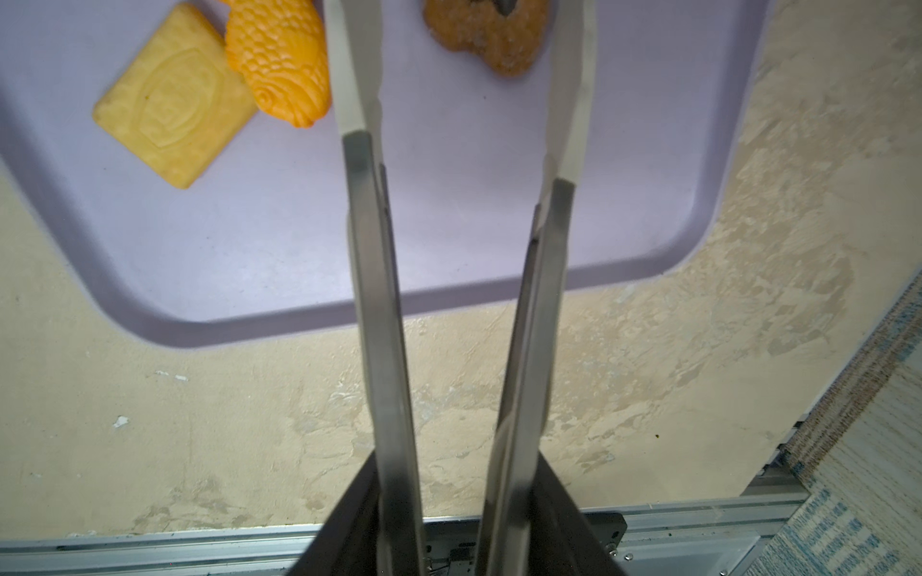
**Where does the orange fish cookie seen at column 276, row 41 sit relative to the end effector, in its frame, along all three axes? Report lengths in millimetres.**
Shift 66 mm to the left, 109 mm up and 78 mm forward.

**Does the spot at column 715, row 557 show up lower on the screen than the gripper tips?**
Yes.

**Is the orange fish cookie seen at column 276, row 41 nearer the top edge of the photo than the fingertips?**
Yes.

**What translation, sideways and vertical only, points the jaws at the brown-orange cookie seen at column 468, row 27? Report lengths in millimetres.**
Approximately 3 mm to the right and 116 mm up.

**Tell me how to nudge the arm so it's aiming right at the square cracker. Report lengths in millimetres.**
Roughly 112 mm to the left and 90 mm up.

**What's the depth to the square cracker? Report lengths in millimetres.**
Roughly 128 mm.

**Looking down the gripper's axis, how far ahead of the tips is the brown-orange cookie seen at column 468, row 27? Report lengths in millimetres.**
92 mm in the pointing direction.

